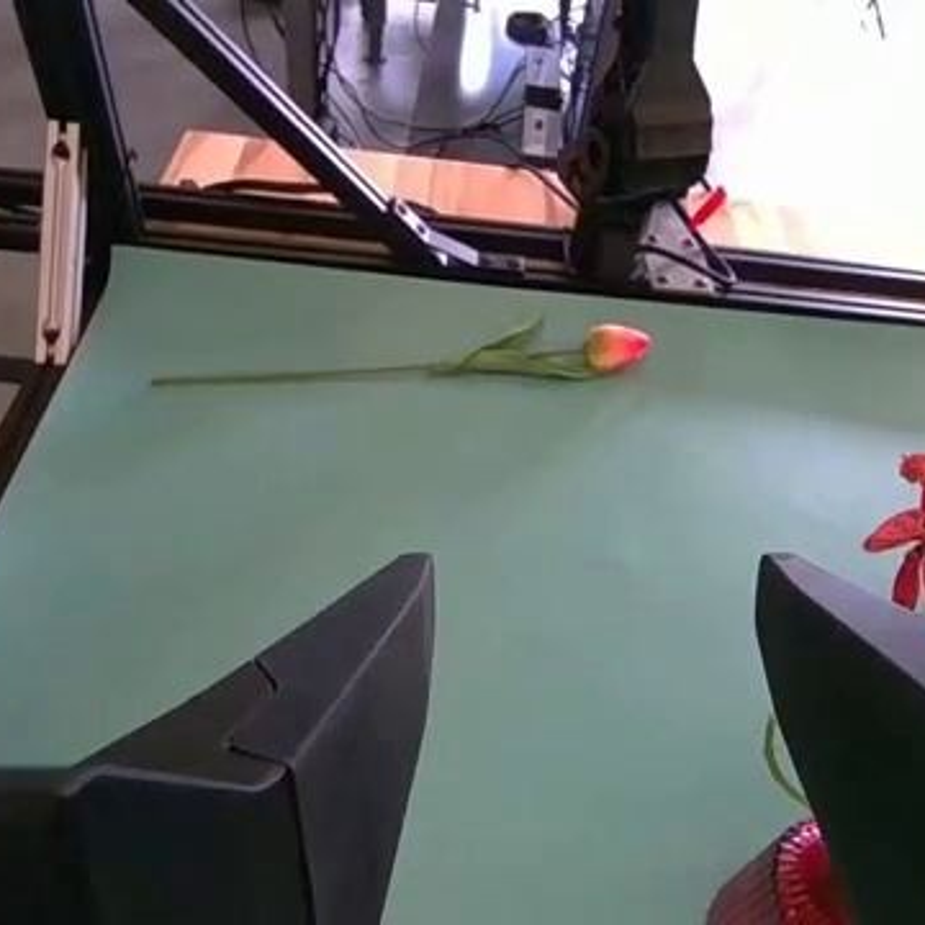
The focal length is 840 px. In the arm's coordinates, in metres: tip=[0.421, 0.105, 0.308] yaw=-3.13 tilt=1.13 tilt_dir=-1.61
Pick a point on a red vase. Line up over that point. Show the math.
Red vase: at (779, 890)
Going straight down, the gripper lands: below the image
Offset right in the image ≈ 0.105 m
Offset up in the image ≈ 0.035 m
Image right, in the arm's axes = (cos(yaw), sin(yaw)) = (cos(-3.13), sin(-3.13)) = (-1.000, -0.012)
Image up, in the arm's axes = (-sin(yaw), cos(yaw)) = (0.012, -1.000)
Move = offset right × image right + offset up × image up = 0.105 × (-1.000, -0.012) + 0.035 × (0.012, -1.000) = (-0.105, -0.036) m
Goal = tip + move = (0.421, 0.105) + (-0.105, -0.036) = (0.316, 0.069) m
Distance to move = √((-0.105)² + (-0.036)²) = 0.111 m
Lined up before the move (within 0.02 m)? 0.111 ≥ 0.02, so no
